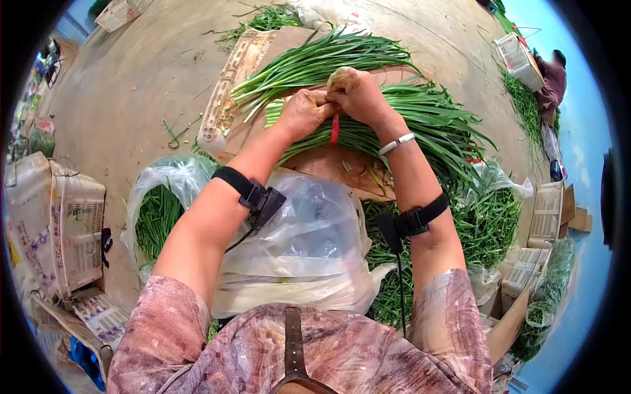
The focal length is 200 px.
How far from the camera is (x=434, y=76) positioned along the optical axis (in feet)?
2.702

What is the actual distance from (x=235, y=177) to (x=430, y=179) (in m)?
0.266

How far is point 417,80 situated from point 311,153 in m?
0.363

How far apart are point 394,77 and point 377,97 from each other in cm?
26.4

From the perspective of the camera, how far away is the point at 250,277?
1.137ft

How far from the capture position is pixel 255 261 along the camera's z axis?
1.089 ft

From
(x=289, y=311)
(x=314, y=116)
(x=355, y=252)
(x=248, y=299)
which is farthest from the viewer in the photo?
(x=355, y=252)

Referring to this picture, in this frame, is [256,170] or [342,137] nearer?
[256,170]

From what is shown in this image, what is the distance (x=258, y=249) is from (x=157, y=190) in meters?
0.628

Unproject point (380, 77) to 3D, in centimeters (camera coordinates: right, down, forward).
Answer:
(17.5, -30.2, 41.2)

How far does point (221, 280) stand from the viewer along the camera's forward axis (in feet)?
1.183

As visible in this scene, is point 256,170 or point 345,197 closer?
point 256,170

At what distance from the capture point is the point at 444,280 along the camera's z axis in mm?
179

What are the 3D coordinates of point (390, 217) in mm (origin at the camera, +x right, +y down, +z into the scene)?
(123, 29, 290)

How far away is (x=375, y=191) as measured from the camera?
16.14 inches

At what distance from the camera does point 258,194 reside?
0.856 ft

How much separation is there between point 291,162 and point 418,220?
10.32 inches

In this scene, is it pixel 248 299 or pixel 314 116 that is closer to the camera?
pixel 314 116

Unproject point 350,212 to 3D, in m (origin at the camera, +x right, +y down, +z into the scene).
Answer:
(0.076, 0.025, 0.377)

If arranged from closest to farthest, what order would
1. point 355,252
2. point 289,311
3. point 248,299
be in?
1. point 289,311
2. point 248,299
3. point 355,252

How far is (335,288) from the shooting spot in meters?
0.340

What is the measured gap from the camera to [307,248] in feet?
1.151

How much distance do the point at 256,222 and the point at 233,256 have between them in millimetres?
110
